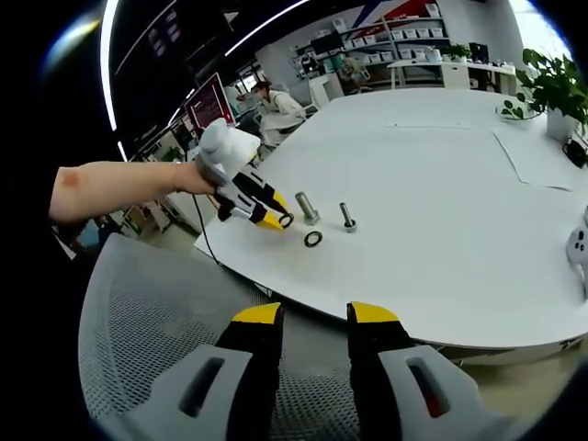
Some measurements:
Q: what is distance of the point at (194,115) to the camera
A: The depth is 74.7 cm.
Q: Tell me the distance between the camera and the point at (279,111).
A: That's 219.1 cm.
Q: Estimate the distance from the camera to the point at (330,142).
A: Close to 62.0 cm.
